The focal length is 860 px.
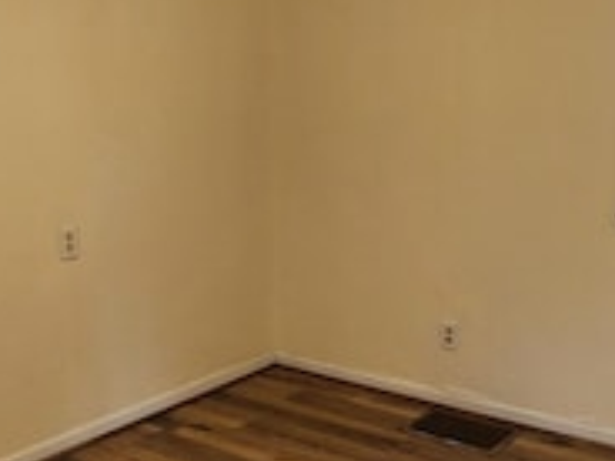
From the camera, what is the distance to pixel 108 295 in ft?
11.3

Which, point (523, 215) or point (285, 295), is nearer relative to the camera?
point (523, 215)

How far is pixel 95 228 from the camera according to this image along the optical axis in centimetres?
336

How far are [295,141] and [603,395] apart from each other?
5.71 ft

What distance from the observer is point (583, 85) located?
326cm

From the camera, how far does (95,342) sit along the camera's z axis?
3409mm

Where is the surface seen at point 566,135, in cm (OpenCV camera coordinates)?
(96, -35, 332)

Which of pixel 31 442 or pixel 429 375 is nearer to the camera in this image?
pixel 31 442

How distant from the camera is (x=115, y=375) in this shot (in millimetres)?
3508

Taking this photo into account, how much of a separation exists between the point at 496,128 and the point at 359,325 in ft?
3.74

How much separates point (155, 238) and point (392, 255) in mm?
1060

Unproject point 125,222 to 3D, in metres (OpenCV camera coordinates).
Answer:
(-0.75, -0.03, 3.49)

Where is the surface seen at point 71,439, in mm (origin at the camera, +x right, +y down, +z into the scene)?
(-940, 830, 3328)

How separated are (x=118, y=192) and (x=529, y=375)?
72.0 inches

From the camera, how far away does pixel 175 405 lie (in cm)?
378

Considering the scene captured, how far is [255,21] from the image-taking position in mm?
4008

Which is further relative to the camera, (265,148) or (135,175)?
(265,148)

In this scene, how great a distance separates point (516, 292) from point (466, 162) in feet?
1.86

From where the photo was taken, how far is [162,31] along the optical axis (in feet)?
11.7

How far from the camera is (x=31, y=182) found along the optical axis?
3.09m

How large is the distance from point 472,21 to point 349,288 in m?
1.32
